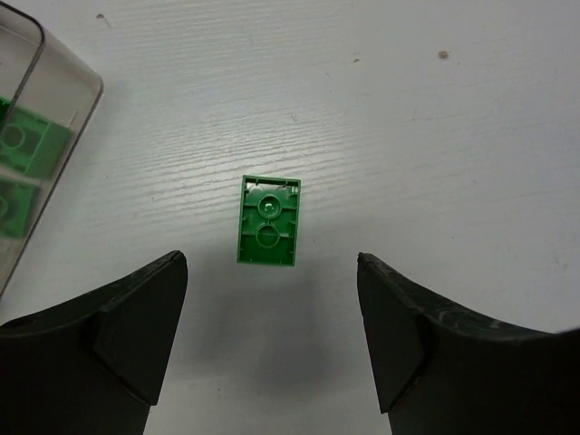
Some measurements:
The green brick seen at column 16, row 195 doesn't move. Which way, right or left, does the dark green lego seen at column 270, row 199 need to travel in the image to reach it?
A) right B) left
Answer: B) left
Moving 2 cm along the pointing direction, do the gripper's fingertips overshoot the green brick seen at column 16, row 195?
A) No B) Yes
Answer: A) No
